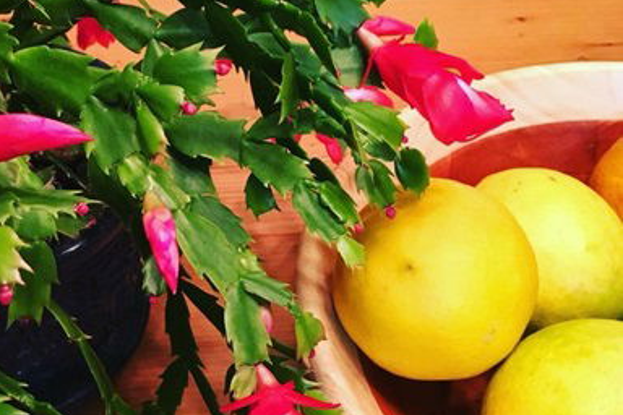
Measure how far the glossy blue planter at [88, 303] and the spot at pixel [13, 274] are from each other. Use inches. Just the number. 5
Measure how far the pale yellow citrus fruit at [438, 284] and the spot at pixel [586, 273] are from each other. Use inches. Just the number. 4
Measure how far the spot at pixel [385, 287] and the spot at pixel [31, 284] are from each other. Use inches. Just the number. 6
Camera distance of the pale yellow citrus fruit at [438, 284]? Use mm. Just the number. 537
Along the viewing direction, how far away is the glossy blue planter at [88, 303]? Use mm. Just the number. 582
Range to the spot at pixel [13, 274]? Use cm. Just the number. 45
